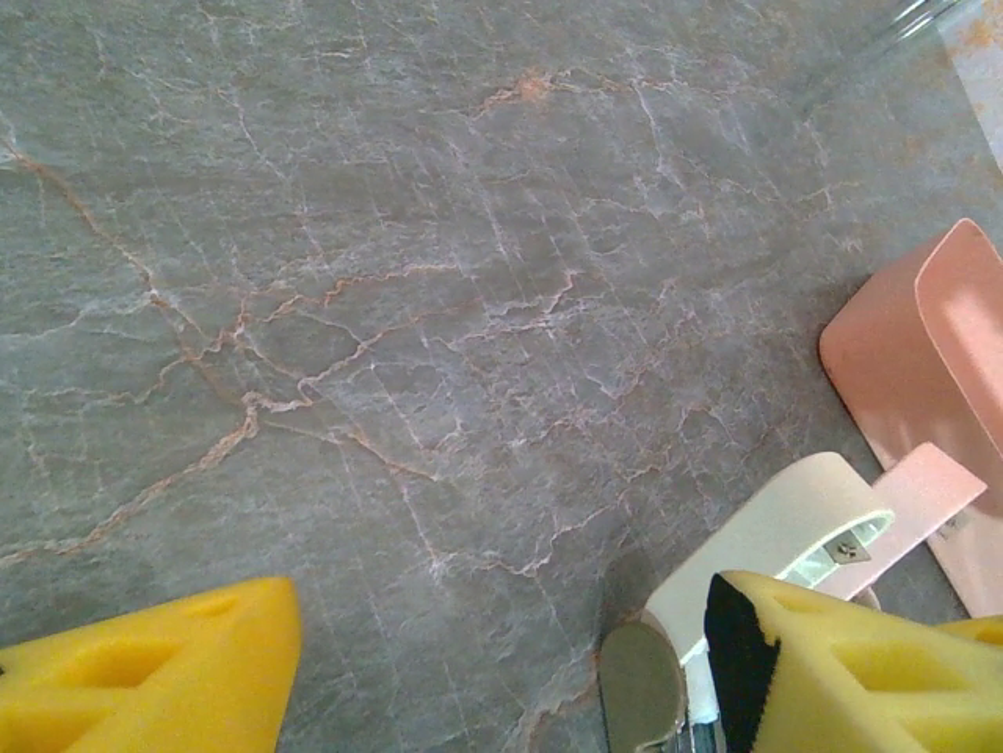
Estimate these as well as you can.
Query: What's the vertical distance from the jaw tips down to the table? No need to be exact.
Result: ~5 cm
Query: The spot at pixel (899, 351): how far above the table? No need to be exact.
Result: ~3 cm
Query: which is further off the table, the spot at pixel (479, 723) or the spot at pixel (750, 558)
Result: the spot at pixel (750, 558)
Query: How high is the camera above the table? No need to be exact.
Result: ~13 cm
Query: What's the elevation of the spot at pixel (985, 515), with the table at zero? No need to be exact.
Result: ~3 cm
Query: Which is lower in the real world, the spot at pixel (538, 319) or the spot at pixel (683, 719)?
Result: the spot at pixel (538, 319)
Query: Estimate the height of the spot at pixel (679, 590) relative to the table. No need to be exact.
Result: ~3 cm
